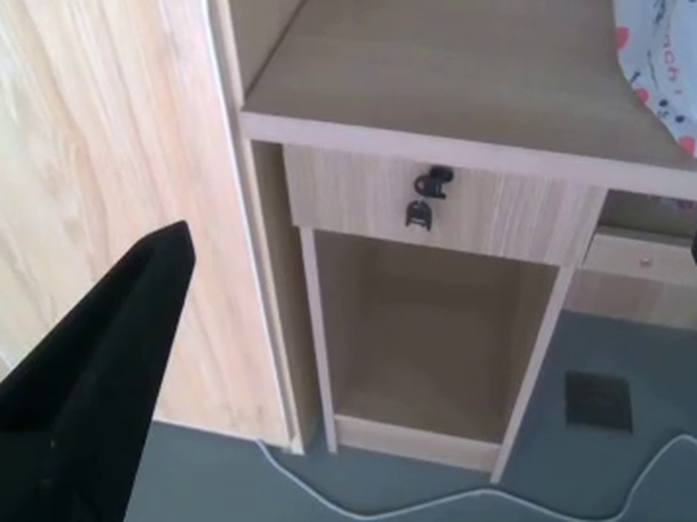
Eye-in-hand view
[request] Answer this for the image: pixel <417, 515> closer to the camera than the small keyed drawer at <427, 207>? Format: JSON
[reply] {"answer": false}
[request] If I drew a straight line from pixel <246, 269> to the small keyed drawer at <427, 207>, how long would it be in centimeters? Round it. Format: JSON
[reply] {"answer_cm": 22}
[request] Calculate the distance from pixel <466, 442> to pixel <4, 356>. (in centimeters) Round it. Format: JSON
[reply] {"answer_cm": 67}
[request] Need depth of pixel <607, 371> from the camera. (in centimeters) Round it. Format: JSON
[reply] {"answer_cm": 111}
